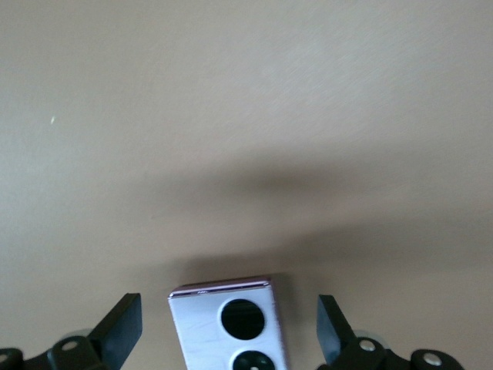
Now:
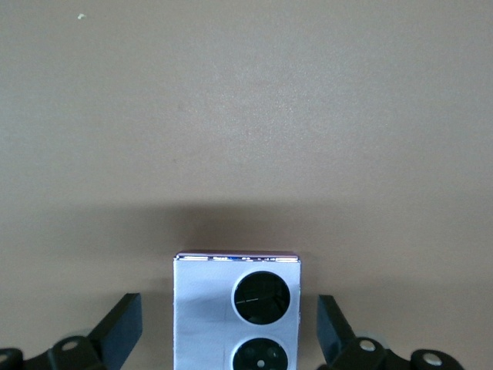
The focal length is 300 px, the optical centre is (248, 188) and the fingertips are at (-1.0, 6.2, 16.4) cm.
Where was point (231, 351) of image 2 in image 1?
[229, 362]
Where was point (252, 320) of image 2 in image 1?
[240, 337]
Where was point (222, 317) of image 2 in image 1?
[215, 337]
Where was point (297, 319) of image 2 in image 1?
[276, 333]
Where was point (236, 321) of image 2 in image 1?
[227, 339]
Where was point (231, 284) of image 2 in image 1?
[217, 311]
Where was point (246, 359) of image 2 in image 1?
[242, 367]
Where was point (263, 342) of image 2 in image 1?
[252, 353]
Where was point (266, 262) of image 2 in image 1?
[240, 291]
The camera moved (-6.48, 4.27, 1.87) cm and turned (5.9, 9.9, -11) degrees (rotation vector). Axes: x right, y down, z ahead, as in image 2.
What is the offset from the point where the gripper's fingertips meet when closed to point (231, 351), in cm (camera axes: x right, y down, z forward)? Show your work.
Match in image 1: (229, 362)
Lens distortion: small
With the camera's turn undone = (229, 362) rotated by (-5.9, -9.9, 11) degrees = (133, 401)
Shift in x = 133 - 231 = -98 px
Pixels from centre = 133 - 248 = -115 px
Depth = (focal length × move right - pixels from centre × move ahead) / shift = (300 × (-6.48) - (-115) × 1.87) / (-98) = (-1944 - (-215.05)) / (-98) = -1728.95 / (-98) = 17.6 cm
Right of the camera = (x - centre x) × depth / focal length = (231 - 248) × 17.6 / 300 = -1.0 cm
Down from the camera = (y - centre y) × depth / focal length = (351 - 188) × 17.6 / 300 = 9.6 cm
Offset = (right, down, depth) - fingertips = (-1.0, 9.6, 17.6) - (-1.0, 6.2, 16.4) = (0.0, 3.4, 1.2) cm
Is that point where the fingertips would close? no
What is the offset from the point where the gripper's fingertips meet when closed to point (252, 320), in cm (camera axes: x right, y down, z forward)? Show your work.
Match in image 1: (240, 337)
Lens distortion: small
With the camera's turn undone = (240, 337) rotated by (-5.9, -9.9, 11) degrees = (151, 373)
Shift in x = 151 - 252 = -101 px
Pixels from centre = 151 - 248 = -97 px
Depth = (focal length × move right - pixels from centre × move ahead) / shift = (300 × (-6.48) - (-97) × 1.87) / (-101) = (-1944 - (-181.39)) / (-101) = -1762.61 / (-101) = 17.5 cm
Right of the camera = (x - centre x) × depth / focal length = (252 - 248) × 17.5 / 300 = 0.2 cm
Down from the camera = (y - centre y) × depth / focal length = (320 - 188) × 17.5 / 300 = 7.7 cm
Offset = (right, down, depth) - fingertips = (0.2, 7.7, 17.5) - (-1.0, 6.2, 16.4) = (1.2, 1.5, 1.1) cm
Is that point where the fingertips would close? maybe
